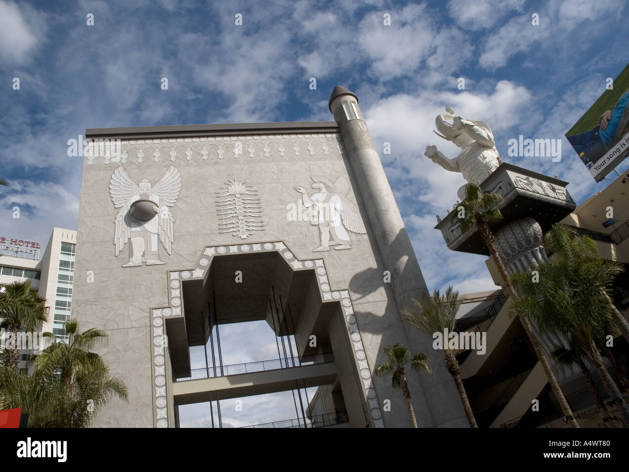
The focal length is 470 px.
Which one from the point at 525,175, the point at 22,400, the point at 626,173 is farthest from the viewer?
the point at 626,173

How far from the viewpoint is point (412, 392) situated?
19838 millimetres

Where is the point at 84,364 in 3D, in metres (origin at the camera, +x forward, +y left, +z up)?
(15.09, 7.40, -4.14)

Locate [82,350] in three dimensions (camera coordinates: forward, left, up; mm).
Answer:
(16046, 7921, -3896)

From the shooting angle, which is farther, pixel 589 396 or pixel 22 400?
pixel 589 396

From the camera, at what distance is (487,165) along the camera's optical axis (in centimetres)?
2213

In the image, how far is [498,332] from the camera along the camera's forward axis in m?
21.2

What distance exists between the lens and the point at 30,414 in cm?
1214

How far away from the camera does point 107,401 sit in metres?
17.4

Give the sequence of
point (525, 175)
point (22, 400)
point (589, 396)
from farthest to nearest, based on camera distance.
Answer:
point (525, 175), point (589, 396), point (22, 400)

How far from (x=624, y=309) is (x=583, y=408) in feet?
15.7

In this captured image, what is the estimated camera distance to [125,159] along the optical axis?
81.0ft

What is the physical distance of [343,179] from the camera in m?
25.9

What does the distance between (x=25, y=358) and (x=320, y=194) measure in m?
43.5

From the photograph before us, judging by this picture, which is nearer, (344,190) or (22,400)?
(22,400)

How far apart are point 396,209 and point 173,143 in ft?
41.4

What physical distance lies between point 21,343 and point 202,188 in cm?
1126

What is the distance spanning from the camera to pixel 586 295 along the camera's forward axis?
542 inches

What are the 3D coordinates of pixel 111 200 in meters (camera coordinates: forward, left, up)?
(23.17, 10.02, 1.75)

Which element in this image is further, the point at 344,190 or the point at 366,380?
the point at 344,190

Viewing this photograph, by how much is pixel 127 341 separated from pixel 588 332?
54.4 ft

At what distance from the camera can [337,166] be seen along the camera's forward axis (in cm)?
2644

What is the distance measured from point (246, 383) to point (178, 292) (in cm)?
527
